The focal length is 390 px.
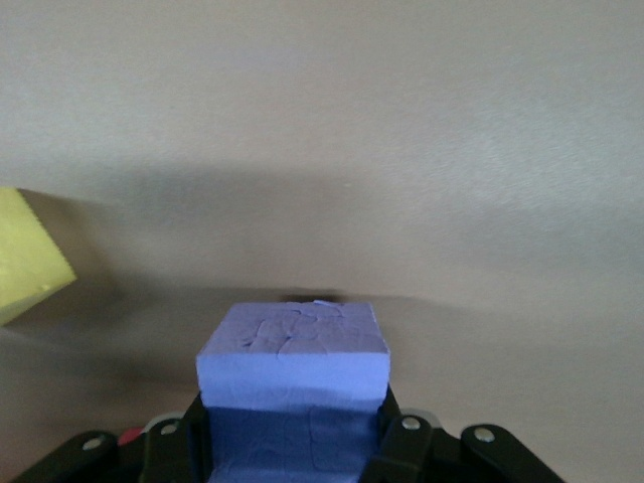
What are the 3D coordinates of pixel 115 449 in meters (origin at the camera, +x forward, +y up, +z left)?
(0.108, -0.058, 0.058)

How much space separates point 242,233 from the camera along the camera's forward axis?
20.3 cm

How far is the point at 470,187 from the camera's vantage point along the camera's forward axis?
0.192m

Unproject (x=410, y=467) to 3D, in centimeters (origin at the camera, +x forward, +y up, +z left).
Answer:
(8.8, -5.1, -1.9)

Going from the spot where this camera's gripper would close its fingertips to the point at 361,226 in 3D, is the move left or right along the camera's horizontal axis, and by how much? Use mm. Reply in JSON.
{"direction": "right", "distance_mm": 30}

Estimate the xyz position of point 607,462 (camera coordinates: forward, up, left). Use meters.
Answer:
(0.210, -0.119, -0.153)

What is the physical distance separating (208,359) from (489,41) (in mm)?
184

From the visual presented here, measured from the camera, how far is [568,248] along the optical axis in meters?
0.194

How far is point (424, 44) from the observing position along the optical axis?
184 millimetres

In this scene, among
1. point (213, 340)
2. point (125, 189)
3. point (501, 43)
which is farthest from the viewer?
point (125, 189)

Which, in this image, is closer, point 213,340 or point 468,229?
point 213,340

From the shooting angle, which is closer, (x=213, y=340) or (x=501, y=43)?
(x=213, y=340)

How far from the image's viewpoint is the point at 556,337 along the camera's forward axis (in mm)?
201

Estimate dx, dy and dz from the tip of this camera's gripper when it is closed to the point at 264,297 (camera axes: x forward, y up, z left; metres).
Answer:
(0.044, 0.031, 0.021)

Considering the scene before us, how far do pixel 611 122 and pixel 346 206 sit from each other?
0.132m

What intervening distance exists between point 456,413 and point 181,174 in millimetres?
194

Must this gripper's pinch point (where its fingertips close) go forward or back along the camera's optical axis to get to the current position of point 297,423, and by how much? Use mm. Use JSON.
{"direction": "back", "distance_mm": 41}

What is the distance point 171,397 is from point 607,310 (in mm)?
238

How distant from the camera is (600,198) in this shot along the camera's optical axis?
7.45 inches

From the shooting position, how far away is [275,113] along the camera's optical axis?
0.193 meters

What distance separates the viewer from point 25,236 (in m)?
0.196

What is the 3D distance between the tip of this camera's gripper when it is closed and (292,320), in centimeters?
3.3

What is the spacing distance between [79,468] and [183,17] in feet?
0.624

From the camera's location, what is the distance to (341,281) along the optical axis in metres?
0.203

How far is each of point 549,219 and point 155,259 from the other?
0.670 feet

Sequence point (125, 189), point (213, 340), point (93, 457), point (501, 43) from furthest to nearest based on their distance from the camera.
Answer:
point (125, 189), point (501, 43), point (213, 340), point (93, 457)

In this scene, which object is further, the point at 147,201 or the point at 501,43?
the point at 147,201
